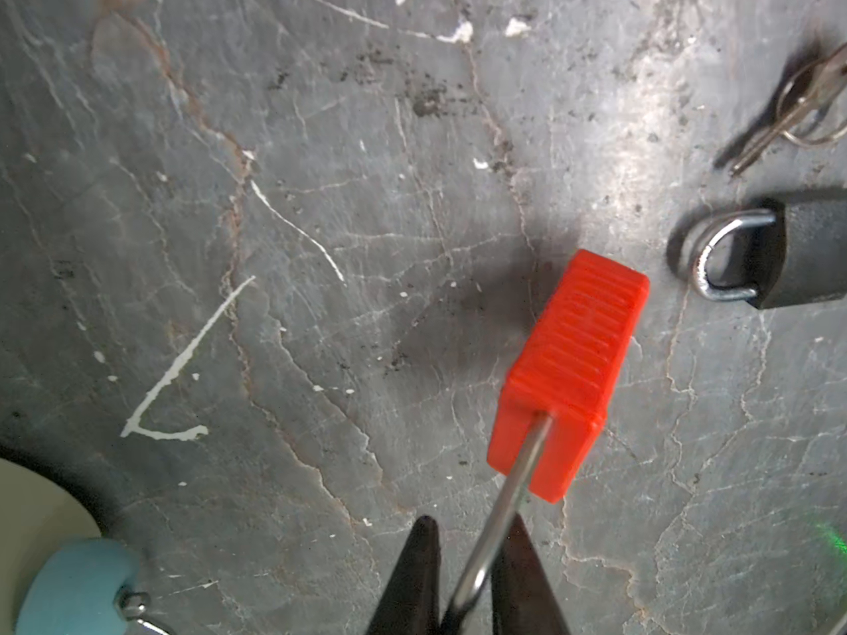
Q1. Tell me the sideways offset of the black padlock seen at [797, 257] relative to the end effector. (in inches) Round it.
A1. Estimate: 4 inches right.

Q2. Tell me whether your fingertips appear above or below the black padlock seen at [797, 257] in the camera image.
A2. The fingertips appear below the black padlock seen at [797, 257] in the camera image.

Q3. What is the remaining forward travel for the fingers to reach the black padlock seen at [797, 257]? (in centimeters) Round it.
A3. It's 5 centimeters.

